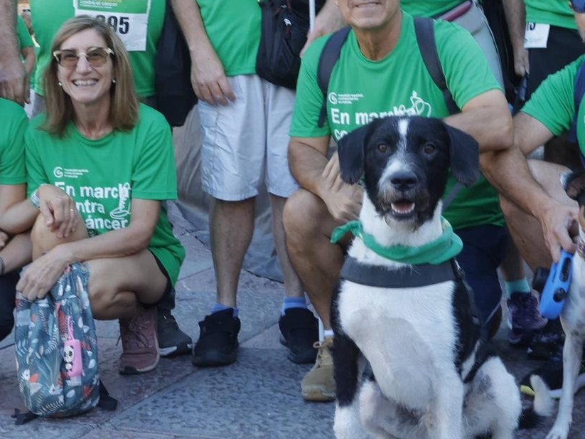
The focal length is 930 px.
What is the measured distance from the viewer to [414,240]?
8.08 feet

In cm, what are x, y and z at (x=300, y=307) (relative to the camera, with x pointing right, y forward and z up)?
(3, 387, -35)

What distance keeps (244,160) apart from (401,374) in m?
1.53

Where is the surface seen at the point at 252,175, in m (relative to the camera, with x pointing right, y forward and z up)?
(-0.16, 3.81, 0.18)

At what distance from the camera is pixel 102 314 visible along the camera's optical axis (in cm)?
348

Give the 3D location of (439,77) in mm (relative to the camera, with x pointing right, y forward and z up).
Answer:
(518, 3212, 497)

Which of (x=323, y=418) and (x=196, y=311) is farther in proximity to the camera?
(x=196, y=311)

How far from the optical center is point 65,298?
317 centimetres

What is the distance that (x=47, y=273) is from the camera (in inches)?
125

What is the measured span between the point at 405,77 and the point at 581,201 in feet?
2.61

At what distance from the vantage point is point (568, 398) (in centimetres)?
281

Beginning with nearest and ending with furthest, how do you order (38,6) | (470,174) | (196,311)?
(470,174) → (38,6) → (196,311)

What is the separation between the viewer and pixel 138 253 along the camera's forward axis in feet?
11.6

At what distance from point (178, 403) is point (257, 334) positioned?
3.14 ft

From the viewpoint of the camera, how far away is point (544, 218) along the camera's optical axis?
295 centimetres

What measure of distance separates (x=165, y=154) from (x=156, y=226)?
0.28m

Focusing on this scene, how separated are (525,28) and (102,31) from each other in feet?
5.75

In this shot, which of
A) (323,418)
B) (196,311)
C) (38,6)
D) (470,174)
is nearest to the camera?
(470,174)

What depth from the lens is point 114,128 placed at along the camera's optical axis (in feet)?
11.6

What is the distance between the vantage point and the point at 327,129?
338cm

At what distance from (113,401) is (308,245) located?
850 mm

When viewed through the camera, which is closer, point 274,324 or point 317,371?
point 317,371

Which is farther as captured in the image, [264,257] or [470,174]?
[264,257]
